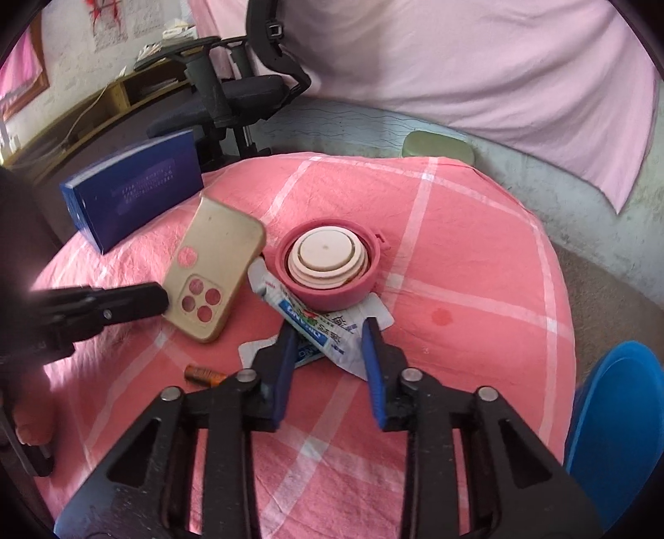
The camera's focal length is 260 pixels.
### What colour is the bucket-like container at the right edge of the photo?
It is bright blue.

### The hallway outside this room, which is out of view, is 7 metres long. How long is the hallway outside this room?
The hallway is 7 metres long.

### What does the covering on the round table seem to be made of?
Woven fabric

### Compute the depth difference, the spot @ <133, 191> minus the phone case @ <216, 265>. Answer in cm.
5.3 cm

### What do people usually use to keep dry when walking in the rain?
An umbrella or raincoat

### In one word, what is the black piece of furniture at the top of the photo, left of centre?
Chair

